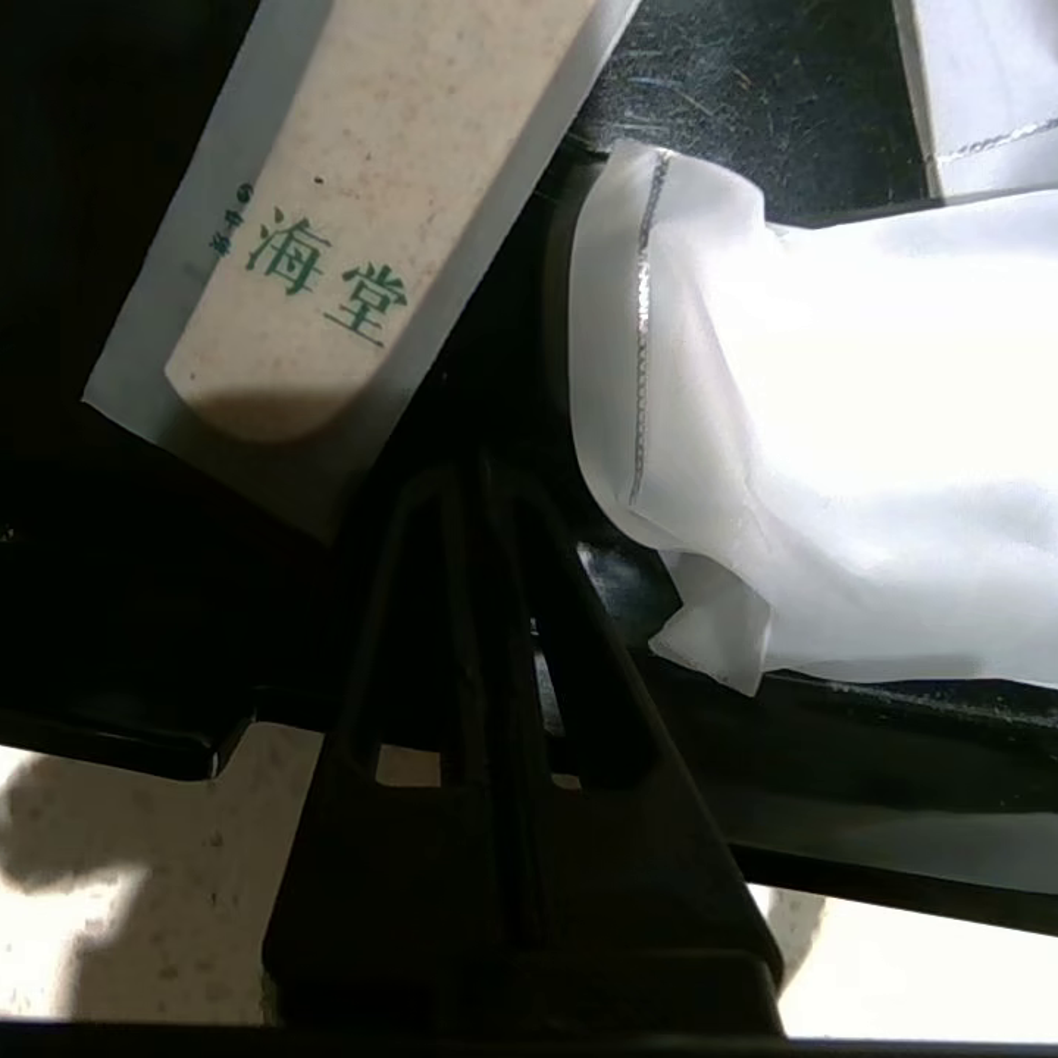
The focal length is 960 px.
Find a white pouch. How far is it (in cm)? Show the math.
Position in the image: (927, 413)
Opposite edges: (949, 209), (949, 678)
Span in pixels = 678 − 209 = 469 px
Real span ≈ 5.3 cm
Depth = focal length × real span / span in pixels = 960 × 5.3 / 469 = 10.8 cm
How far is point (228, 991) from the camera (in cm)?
15.9
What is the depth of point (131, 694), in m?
0.10
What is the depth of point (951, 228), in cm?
10.1
